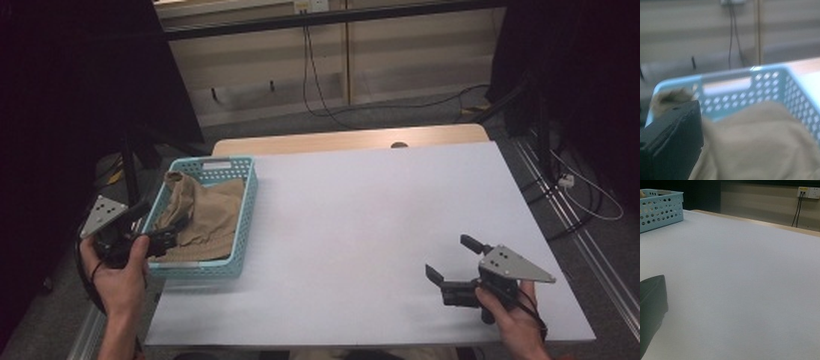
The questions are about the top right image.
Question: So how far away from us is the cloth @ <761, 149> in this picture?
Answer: about 10.2 in

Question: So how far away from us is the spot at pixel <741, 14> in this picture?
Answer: about 57.9 in

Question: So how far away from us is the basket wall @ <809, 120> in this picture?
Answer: about 10.8 in

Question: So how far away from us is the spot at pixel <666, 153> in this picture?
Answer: about 2.7 in

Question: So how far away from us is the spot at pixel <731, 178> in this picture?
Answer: about 9.7 in

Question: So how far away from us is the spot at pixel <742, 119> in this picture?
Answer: about 13.1 in

